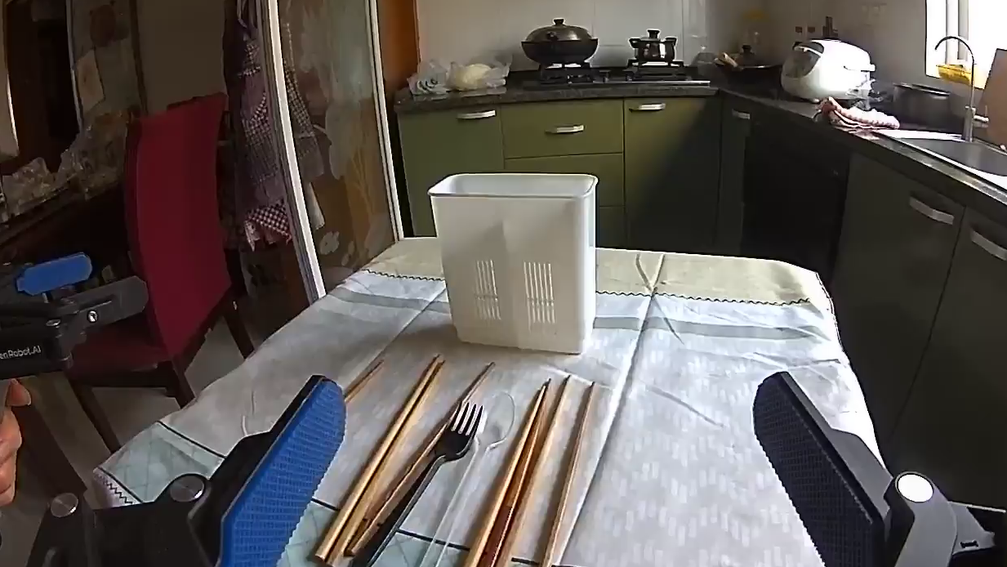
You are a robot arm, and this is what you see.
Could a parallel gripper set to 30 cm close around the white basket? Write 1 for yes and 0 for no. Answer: 1
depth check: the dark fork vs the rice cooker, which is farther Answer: the rice cooker
